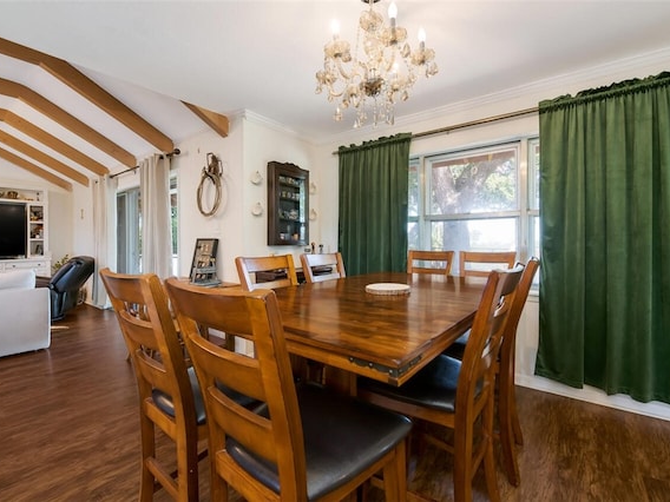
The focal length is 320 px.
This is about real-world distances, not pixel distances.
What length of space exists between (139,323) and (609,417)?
8.99 ft

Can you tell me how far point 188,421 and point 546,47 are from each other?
2829mm

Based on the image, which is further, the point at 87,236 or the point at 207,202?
the point at 87,236

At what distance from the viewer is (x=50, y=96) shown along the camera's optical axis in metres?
3.78

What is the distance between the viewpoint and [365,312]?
3.96 ft

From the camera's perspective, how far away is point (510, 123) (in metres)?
2.65

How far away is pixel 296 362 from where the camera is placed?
154 cm

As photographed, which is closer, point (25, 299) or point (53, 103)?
point (25, 299)

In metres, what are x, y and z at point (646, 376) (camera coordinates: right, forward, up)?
(1.98, 1.99, -0.80)

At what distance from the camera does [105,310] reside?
17.5 feet

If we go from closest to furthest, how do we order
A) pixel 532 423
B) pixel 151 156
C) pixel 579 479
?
pixel 579 479
pixel 532 423
pixel 151 156

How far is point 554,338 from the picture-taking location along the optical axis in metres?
2.35

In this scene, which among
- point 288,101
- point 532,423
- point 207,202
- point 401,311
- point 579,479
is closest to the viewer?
point 401,311

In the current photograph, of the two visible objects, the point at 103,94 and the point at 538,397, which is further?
the point at 103,94

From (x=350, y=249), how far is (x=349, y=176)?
0.81m

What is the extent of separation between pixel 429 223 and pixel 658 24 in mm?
1972

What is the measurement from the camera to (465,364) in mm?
1017

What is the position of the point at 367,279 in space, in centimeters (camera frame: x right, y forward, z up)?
(23, 220, -20)

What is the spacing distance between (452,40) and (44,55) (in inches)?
134

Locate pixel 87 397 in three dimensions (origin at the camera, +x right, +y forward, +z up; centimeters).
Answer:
(-177, 233, -105)

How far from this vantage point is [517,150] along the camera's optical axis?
270 centimetres

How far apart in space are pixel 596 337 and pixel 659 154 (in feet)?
4.14

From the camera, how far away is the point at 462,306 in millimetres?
1294
